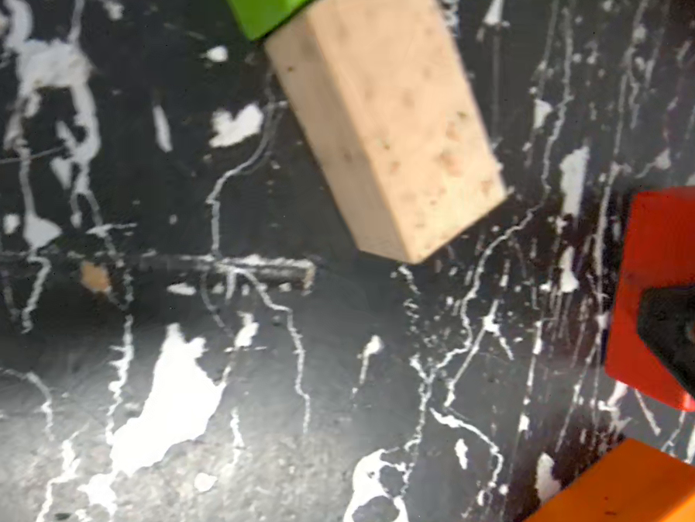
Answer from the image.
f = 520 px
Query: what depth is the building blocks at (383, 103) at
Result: About 4.8 in.
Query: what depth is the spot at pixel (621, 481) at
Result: About 8.0 in.
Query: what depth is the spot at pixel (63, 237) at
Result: About 4.7 in.
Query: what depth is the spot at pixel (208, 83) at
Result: About 5.2 in.
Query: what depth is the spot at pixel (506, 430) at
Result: About 7.6 in.
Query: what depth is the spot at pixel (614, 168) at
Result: About 7.7 in.
